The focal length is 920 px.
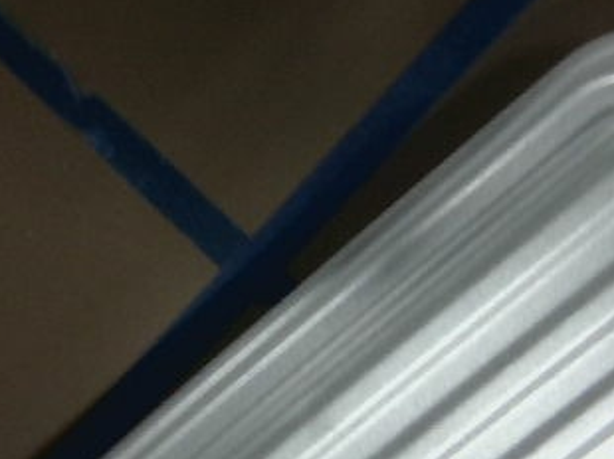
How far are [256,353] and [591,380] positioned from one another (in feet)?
0.257

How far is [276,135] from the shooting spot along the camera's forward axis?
209 mm

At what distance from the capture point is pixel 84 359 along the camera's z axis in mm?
224

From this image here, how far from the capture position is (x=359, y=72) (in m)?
0.205

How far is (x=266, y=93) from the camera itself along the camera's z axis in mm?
208

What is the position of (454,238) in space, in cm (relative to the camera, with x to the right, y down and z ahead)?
(3.3, 0.2, 20.7)

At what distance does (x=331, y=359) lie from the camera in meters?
0.216

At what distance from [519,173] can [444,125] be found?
0.020m

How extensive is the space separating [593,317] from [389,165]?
0.059 metres

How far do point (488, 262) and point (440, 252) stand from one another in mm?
11

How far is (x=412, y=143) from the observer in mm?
206

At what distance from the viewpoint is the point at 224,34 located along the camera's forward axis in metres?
0.206

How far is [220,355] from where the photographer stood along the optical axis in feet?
0.694

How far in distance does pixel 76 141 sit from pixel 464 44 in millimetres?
90

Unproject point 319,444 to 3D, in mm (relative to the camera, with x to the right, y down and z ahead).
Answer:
(3, 52, 221)

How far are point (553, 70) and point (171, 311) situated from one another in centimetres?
10.3

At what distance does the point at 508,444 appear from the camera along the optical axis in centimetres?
21.6

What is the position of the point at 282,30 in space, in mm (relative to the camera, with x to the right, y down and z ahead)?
(-5, -44, 205)
